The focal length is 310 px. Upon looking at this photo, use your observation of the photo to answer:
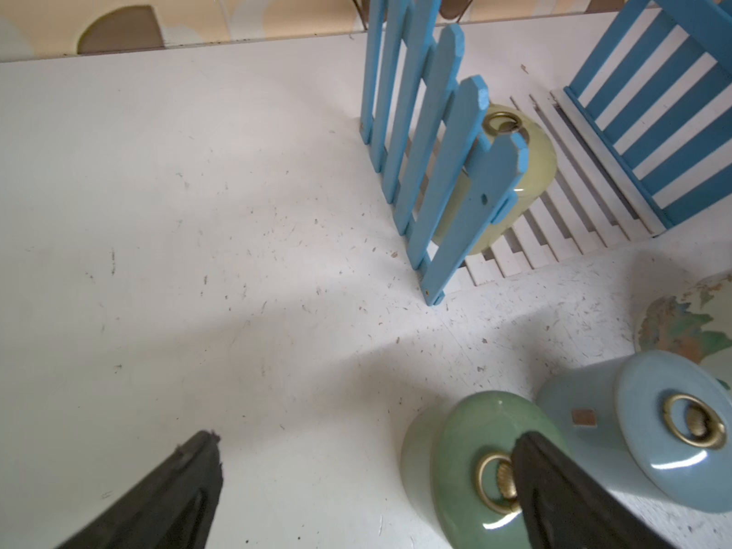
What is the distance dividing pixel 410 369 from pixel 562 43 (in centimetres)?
53.9

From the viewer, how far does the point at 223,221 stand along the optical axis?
0.285m

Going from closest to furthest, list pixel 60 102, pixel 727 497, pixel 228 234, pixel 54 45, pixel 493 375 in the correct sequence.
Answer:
pixel 727 497
pixel 493 375
pixel 228 234
pixel 60 102
pixel 54 45

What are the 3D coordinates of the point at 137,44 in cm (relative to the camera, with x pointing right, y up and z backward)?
(-28.3, 26.8, -38.2)

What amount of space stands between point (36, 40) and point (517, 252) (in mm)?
567

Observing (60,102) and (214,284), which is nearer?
(214,284)

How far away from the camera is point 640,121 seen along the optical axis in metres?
0.414

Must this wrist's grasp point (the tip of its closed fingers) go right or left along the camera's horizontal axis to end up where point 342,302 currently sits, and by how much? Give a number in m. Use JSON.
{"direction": "left", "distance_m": 0.021}

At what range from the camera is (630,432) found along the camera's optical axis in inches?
6.62

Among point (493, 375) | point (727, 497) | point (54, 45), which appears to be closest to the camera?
point (727, 497)

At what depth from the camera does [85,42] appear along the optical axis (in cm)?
36.5

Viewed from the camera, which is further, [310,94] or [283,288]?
[310,94]

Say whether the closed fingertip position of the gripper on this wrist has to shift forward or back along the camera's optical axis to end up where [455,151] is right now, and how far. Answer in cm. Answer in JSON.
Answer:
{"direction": "forward", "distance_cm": 7.3}

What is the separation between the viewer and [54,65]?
0.336 metres

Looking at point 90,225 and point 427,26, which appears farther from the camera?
point 90,225

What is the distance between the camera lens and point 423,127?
7.90 inches

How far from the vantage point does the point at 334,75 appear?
382 millimetres

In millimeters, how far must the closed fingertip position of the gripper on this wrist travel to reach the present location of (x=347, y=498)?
150

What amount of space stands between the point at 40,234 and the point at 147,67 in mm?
212

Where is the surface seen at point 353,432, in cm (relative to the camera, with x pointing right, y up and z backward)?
(-0.9, -11.0, -22.8)

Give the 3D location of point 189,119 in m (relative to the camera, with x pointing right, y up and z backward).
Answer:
(-0.188, 0.155, -0.328)

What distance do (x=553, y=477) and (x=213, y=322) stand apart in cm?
24.1

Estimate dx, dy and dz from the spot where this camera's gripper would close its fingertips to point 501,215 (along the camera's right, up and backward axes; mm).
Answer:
(68, 78, -61)

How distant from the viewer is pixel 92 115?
31.6 cm

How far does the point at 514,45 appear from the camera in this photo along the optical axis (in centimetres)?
45.6

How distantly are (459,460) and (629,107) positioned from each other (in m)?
0.402

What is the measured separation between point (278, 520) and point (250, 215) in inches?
8.97
